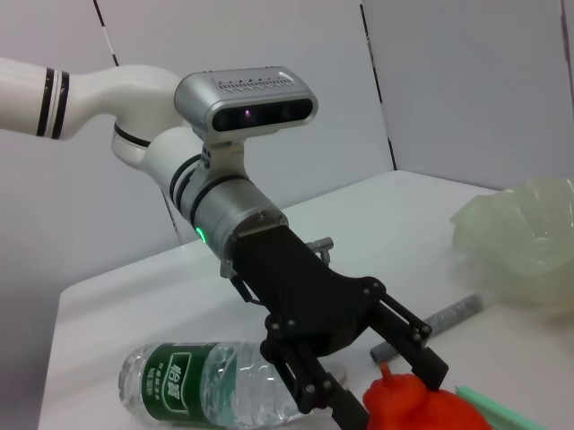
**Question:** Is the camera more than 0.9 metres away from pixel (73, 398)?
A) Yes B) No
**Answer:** B) No

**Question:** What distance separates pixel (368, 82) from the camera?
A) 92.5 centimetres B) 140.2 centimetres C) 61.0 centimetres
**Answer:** A) 92.5 centimetres

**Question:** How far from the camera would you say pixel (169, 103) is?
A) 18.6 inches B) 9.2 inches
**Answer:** A) 18.6 inches

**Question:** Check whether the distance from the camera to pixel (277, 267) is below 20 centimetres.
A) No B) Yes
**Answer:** A) No

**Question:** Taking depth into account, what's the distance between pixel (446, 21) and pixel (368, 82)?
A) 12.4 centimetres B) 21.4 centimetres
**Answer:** B) 21.4 centimetres

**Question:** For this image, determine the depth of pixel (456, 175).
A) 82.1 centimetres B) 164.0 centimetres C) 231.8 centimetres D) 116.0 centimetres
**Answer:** A) 82.1 centimetres

